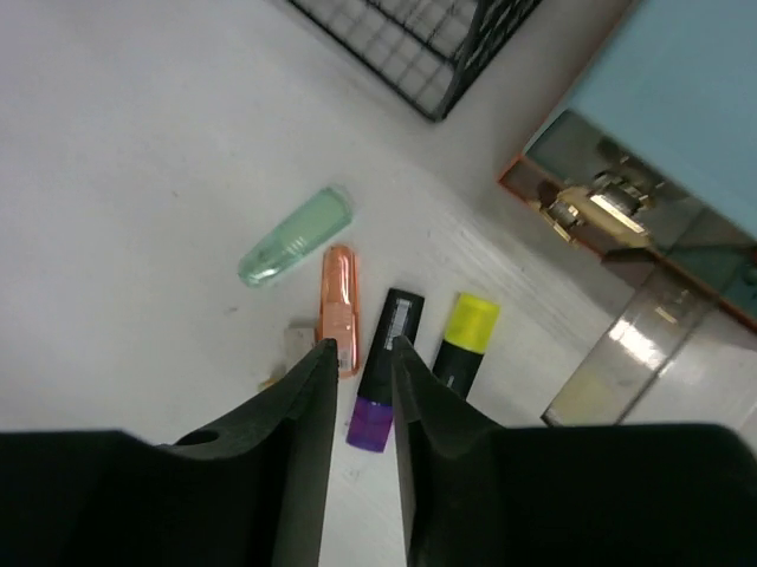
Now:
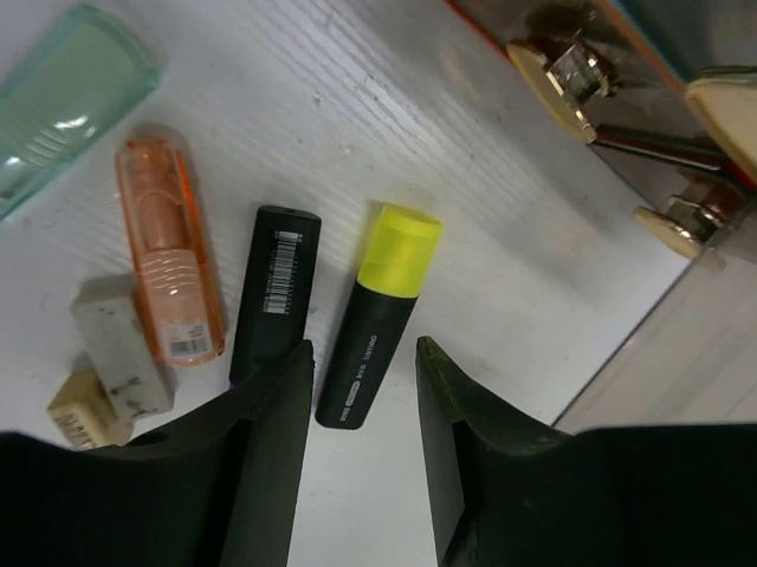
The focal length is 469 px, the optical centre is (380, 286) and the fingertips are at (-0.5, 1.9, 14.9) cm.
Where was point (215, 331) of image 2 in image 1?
[355, 358]
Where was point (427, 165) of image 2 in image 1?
[493, 273]
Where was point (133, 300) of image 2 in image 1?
[315, 331]
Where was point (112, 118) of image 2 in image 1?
[327, 235]
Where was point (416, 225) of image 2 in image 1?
[483, 303]
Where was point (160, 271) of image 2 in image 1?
[331, 314]
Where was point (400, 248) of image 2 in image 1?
[471, 318]
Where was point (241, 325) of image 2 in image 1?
[370, 356]
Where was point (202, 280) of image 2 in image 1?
[354, 325]
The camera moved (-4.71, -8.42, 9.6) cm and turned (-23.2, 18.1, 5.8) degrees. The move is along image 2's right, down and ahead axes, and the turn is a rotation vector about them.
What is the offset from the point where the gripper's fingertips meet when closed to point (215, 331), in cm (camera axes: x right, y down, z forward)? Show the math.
In image 1: (355, 358)
Lens distortion: small
Without the rotation = (355, 358) rotated by (23.2, -18.1, -5.8) degrees = (193, 173)
Parallax in y = 173 - 331 = -158 px
Pixels from centre = 173 - 286 = -113 px
Depth = (focal length * move down - pixels from centre * move ahead) / parallax = (469 * (-8.42) - (-113) * 9.6) / (-158) = (-3948.98 - (-1084.8)) / (-158) = -2864.18 / (-158) = 18.1 cm
Right of the camera = (x - centre x) * depth / focal length = (215 - 380) * 18.1 / 469 = -6.4 cm
Down from the camera = (y - centre y) * depth / focal length = (331 - 286) * 18.1 / 469 = 1.7 cm
From the fingertips = (right, down, depth) - fingertips = (-6.4, 1.7, 18.1) - (-0.5, 1.9, 14.9) = (-5.9, -0.2, 3.2) cm
Between the fingers? no
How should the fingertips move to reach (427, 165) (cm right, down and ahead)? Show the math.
In image 1: (493, 273)
Lens distortion: small
Without the rotation = (493, 273) rotated by (23.2, -18.1, -5.8) degrees = (332, 66)
Parallax in y = 66 - 165 = -99 px
Pixels from centre = 66 - 286 = -220 px
Depth = (focal length * move down - pixels from centre * move ahead) / parallax = (469 * (-8.42) - (-220) * 9.6) / (-99) = (-3948.98 - (-2112)) / (-99) = -1836.98 / (-99) = 18.6 cm
Right of the camera = (x - centre x) * depth / focal length = (427 - 380) * 18.6 / 469 = 1.9 cm
Down from the camera = (y - centre y) * depth / focal length = (165 - 286) * 18.6 / 469 = -4.8 cm
From the fingertips = (right, down, depth) - fingertips = (1.9, -4.8, 18.6) - (-0.5, 1.9, 14.9) = (2.4, -6.7, 3.7) cm
Between the fingers? no
